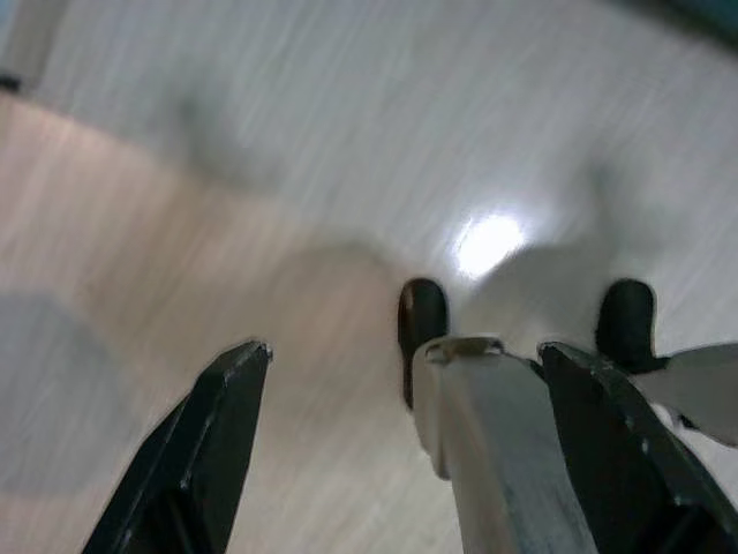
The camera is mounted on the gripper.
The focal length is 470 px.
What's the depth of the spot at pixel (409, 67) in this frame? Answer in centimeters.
58.8
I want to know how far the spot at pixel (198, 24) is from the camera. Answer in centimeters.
59.7
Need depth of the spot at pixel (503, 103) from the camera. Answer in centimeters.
59.1
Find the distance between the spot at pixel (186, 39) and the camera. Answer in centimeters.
60.0
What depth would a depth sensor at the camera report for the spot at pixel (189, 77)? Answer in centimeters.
60.7
